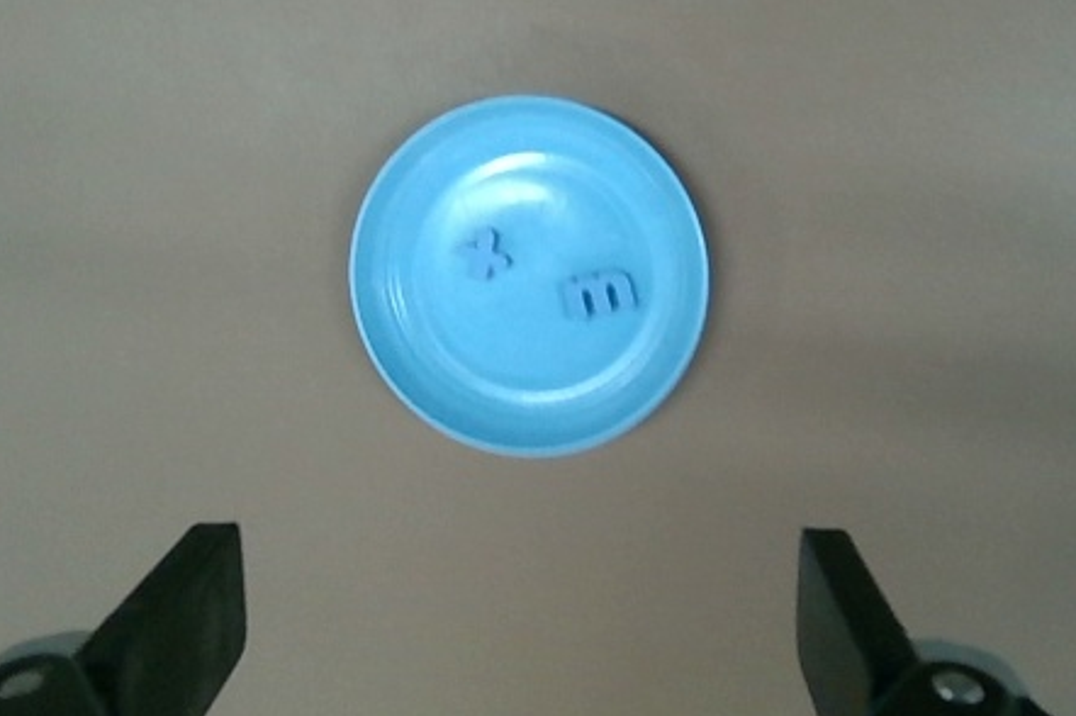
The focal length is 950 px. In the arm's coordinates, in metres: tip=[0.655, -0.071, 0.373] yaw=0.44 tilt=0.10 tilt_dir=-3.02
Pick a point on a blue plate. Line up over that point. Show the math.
Blue plate: at (527, 249)
Where the gripper would land: (625, 297)
Gap right in the picture: about -0.056 m
Gap up in the picture: about 0.027 m
Picture right, in the arm's axes = (cos(yaw), sin(yaw)) = (cos(0.44), sin(0.44)) = (0.905, 0.426)
Picture up, in the arm's axes = (-sin(yaw), cos(yaw)) = (-0.426, 0.905)
Move = gap right * picture right + gap up * picture up = -0.056 * (0.905, 0.426) + 0.027 * (-0.426, 0.905) = (-0.062, 0.001) m
Target = tip + move = (0.655, -0.071) + (-0.062, 0.001) = (0.593, -0.070) m
Length of the move = sqrt((-0.062)^2 + 0.001^2) = 0.062 m
Lined up before moving (within 0.02 m)? 0.062 >= 0.02, so no
